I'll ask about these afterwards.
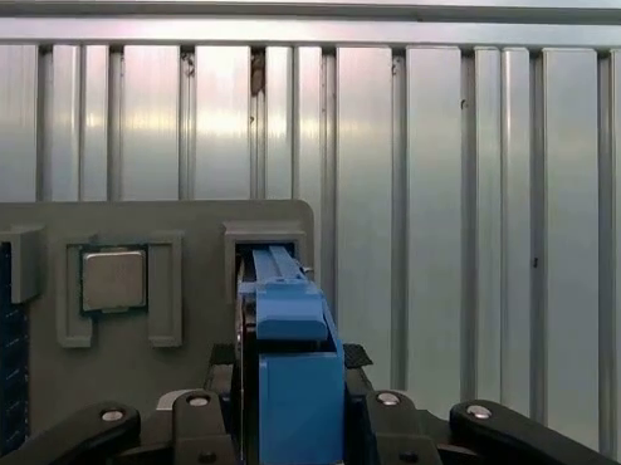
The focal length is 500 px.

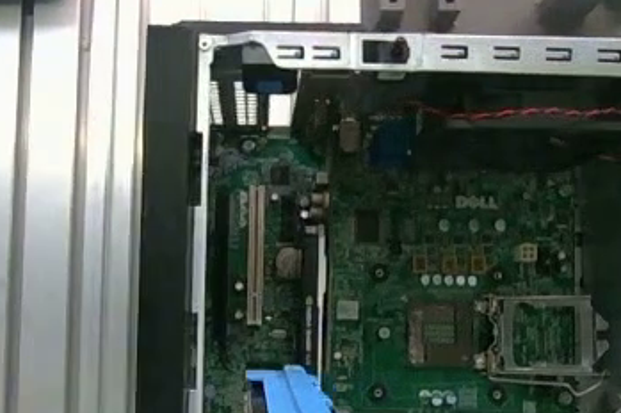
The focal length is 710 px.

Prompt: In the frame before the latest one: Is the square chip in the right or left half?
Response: left

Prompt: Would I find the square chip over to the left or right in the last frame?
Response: right

